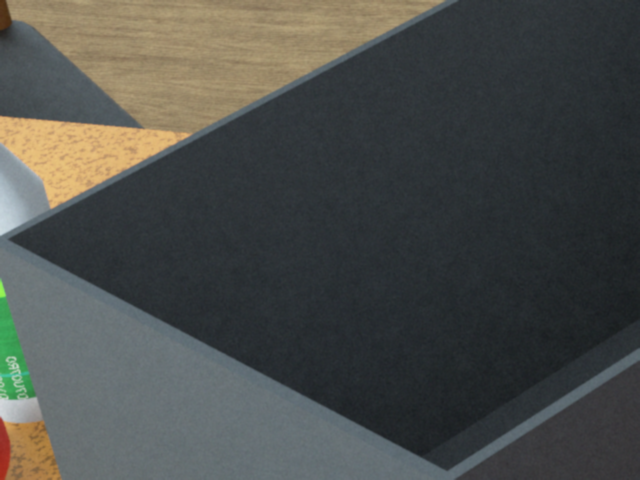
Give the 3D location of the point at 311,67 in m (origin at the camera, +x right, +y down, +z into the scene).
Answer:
(-0.012, -0.243, 3.627)

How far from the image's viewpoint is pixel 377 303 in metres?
1.226

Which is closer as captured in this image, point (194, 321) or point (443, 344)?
point (194, 321)

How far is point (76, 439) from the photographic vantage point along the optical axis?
1.110 metres

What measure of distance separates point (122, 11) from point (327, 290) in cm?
278.2

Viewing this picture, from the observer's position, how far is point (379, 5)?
12.356 ft

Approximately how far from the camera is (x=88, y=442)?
1101mm

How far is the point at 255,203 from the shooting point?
116.3 centimetres

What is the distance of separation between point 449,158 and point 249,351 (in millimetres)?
137

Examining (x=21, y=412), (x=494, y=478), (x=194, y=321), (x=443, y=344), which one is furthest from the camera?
(x=21, y=412)

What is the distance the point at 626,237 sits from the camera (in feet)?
4.329

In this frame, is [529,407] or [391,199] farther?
[529,407]

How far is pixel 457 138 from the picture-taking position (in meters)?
1.228

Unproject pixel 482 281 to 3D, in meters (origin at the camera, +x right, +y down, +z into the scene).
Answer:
(0.080, 0.020, 1.265)

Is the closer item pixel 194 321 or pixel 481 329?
pixel 194 321

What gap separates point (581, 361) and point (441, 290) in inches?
4.27

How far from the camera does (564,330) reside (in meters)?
1.310

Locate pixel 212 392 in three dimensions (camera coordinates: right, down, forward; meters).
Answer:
(-0.041, 0.058, 0.977)

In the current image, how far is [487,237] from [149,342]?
29.8cm

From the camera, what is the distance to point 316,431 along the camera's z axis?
922mm

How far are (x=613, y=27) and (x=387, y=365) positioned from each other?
20.2 cm

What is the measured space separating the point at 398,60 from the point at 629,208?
18.5cm

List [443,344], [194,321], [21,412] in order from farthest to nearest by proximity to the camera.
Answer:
1. [21,412]
2. [443,344]
3. [194,321]
